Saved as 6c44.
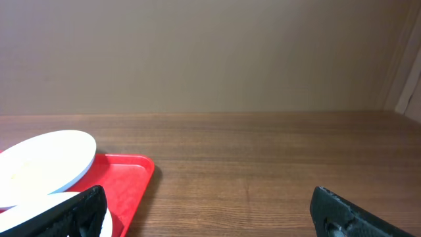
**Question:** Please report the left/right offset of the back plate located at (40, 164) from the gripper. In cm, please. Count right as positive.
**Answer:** -32.1

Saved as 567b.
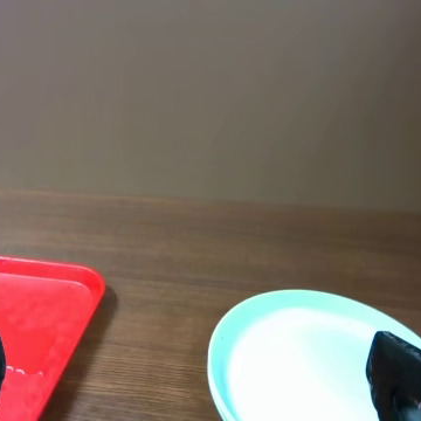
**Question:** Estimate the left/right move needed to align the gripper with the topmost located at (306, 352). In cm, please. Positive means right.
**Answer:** +10.3

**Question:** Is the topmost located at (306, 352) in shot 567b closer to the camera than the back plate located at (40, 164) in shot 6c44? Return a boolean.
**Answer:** True

